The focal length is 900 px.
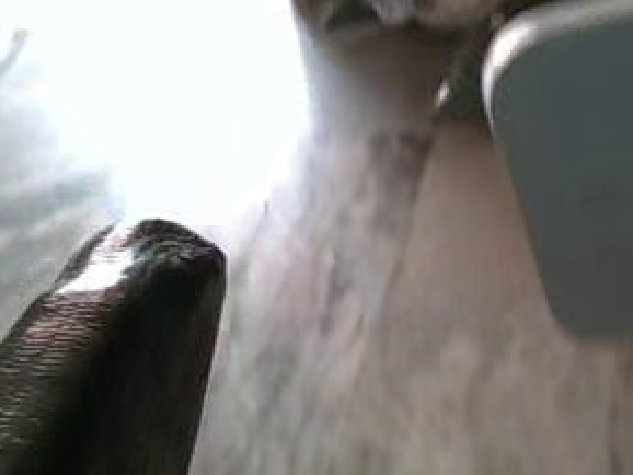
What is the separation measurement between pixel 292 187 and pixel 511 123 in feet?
3.182

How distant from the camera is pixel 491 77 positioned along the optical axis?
1.297 ft

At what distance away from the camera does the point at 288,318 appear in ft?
3.842

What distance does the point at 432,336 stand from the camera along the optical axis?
1088 millimetres

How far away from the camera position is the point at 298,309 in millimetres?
1179

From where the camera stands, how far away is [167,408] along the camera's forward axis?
87mm

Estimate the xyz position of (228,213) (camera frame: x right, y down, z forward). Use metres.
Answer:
(-0.125, -0.034, 1.353)

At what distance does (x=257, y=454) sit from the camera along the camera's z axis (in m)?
1.036

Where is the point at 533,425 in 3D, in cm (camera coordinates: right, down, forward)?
(24.1, 21.1, 96.3)

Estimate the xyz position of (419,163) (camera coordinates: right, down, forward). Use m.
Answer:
(0.157, -0.110, 1.329)

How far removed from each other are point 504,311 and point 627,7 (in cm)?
74.5

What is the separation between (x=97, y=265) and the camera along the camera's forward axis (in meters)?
0.090

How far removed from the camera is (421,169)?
1316 mm

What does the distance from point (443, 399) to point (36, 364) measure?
0.978m

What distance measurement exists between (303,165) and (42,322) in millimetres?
1318

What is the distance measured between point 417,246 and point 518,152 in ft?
2.643

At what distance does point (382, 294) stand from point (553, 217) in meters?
0.745

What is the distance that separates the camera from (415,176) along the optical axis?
1307mm
